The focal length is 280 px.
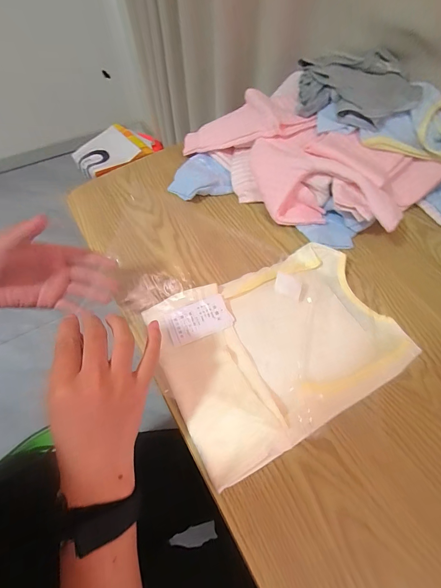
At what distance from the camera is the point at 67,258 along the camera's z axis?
1.086 feet

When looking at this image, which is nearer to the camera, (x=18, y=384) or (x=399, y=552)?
(x=399, y=552)

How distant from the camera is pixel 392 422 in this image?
1.050ft

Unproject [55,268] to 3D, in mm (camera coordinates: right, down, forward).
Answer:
(-193, -30, 331)

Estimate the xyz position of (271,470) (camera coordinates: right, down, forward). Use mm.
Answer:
(54, 185, 299)

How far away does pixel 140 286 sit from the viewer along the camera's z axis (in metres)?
0.40

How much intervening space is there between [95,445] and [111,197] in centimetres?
41.4

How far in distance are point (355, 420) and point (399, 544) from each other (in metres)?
0.11

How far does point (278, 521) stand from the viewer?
0.28m

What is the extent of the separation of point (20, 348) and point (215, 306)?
1137mm

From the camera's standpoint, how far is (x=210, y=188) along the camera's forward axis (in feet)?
1.60

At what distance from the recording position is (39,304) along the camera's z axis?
338mm

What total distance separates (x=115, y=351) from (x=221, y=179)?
366mm

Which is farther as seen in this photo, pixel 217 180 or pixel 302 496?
pixel 217 180

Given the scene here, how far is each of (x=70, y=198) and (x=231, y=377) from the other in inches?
16.58

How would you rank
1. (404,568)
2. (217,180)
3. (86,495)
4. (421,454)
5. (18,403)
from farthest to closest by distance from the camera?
(18,403) → (217,180) → (421,454) → (404,568) → (86,495)

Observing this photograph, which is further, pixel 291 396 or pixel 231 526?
pixel 291 396

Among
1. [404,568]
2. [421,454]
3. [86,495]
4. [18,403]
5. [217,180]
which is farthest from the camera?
[18,403]

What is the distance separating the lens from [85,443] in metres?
0.23

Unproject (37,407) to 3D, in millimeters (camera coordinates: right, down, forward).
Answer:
(-706, 437, 1094)

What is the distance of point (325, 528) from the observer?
0.28 m

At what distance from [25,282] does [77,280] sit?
2.12 inches

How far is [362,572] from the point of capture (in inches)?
10.20
